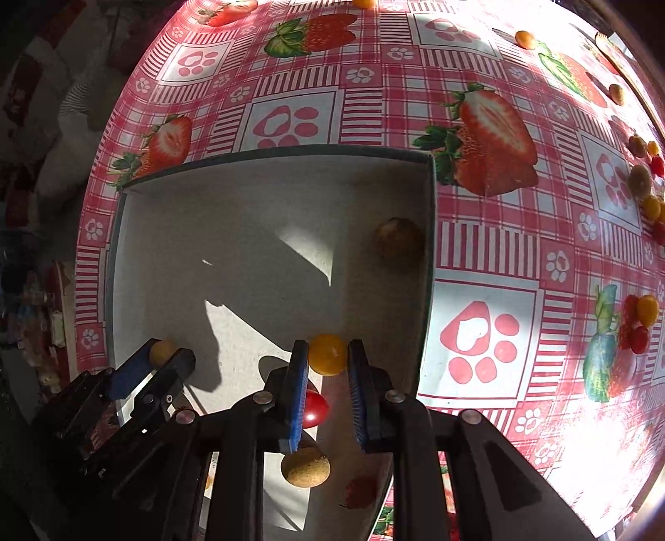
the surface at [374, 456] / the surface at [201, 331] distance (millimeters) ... 136
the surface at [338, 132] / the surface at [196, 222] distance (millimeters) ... 113
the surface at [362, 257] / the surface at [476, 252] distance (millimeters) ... 62
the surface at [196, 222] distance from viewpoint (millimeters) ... 159
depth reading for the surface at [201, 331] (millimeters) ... 156
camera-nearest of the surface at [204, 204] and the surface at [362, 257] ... surface at [362, 257]
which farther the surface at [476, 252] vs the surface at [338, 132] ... surface at [338, 132]
